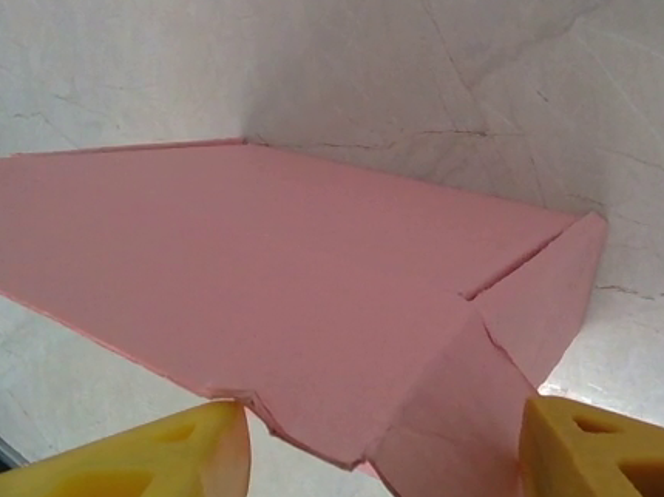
> which of point (159, 230) and point (510, 130) does the camera see from farther away
A: point (510, 130)
B: point (159, 230)
A
> What is the depth value of point (365, 0)?
A: 0.524 m
B: 0.217 m
C: 0.140 m
D: 0.337 m
B
> Compare the depth of point (162, 28) and point (430, 59). Which is farther?
A: point (430, 59)
B: point (162, 28)
B
> In this picture, how far from the camera is point (606, 233)?
A: 0.185 m
B: 0.074 m
C: 0.117 m
D: 0.292 m
A
> Checking: how far is point (192, 219) from my camera right now?
A: 0.143 m
B: 0.278 m
A
> Say how far point (162, 28) is from point (510, 130).
A: 0.100 m
B: 0.058 m
C: 0.172 m
D: 0.296 m
C
> Please determine how far apart point (430, 59) and point (192, 219) are.
A: 0.164 m
B: 0.074 m
C: 0.110 m
D: 0.050 m
C
